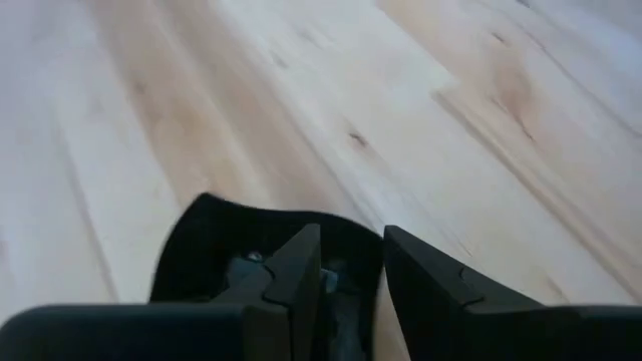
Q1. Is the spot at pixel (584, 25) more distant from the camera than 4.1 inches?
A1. yes

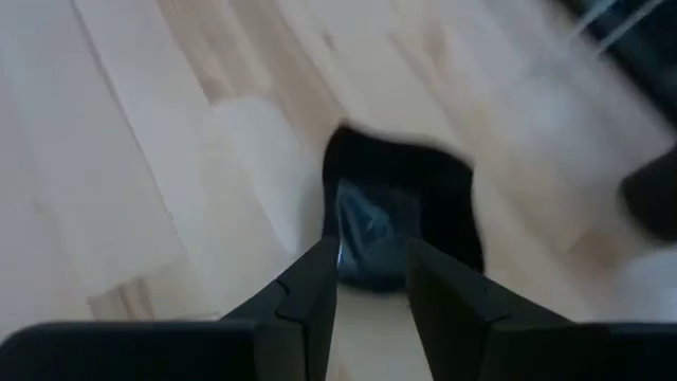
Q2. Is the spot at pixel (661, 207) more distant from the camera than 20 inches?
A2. no

